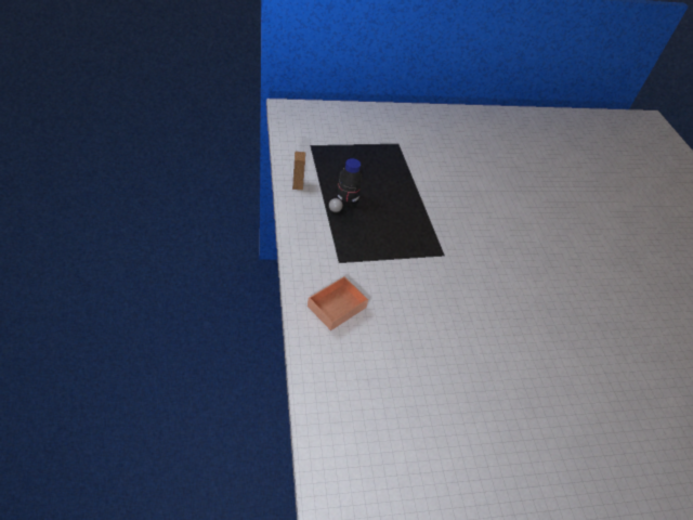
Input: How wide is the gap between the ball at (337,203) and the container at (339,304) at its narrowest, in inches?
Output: 7.5
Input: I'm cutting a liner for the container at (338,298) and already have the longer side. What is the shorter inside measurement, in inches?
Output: 2.5
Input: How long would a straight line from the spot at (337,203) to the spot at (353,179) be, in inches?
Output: 2.4
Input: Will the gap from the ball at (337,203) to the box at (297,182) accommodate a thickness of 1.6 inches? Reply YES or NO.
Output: YES
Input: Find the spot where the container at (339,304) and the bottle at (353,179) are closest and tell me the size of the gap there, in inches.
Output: 8.6
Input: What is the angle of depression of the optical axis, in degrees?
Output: 48
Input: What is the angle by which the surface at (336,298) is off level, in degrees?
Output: 1
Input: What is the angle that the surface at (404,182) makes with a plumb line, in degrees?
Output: 90
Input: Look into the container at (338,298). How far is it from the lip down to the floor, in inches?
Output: 0.9
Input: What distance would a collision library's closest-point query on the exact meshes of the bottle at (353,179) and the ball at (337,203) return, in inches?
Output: 0.3
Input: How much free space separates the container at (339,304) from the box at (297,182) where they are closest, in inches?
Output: 10.8
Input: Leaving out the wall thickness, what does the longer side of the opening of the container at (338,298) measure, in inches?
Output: 3.2
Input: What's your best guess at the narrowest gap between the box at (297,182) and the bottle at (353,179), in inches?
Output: 3.0
